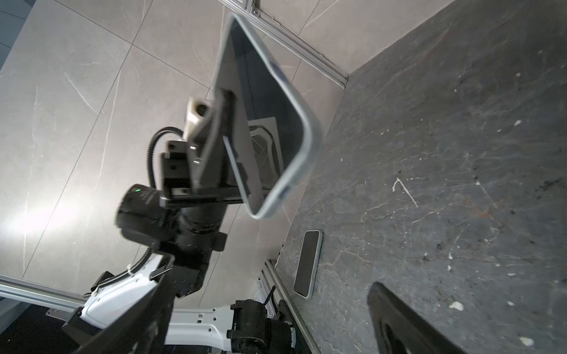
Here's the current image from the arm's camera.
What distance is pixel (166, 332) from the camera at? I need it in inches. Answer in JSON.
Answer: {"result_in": 3}
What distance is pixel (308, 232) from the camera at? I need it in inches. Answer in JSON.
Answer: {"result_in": 21}
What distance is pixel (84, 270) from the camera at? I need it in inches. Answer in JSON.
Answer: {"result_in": 24}
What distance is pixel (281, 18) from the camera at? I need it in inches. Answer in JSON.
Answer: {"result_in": 27}
